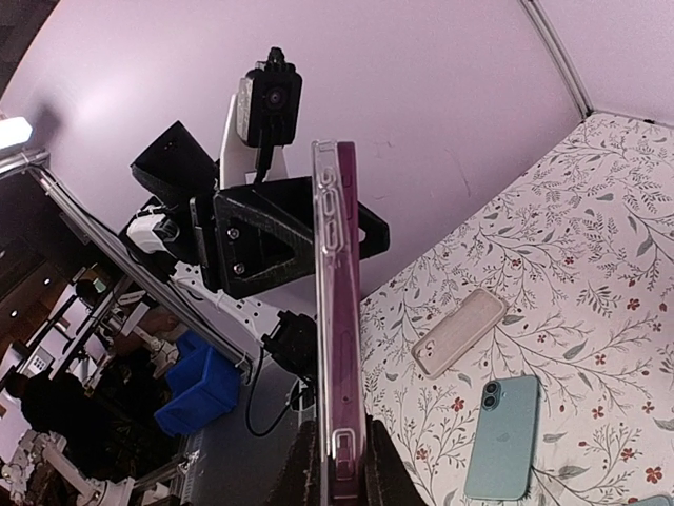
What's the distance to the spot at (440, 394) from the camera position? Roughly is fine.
44 cm.
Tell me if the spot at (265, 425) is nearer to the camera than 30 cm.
No.
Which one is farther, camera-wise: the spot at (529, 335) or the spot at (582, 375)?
The spot at (529, 335).
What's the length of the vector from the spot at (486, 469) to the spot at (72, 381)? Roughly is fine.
342 cm.
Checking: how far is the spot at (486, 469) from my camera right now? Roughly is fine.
31 cm.
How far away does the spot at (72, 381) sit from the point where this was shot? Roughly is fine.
244 cm.
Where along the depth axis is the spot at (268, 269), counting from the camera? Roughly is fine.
19 cm.
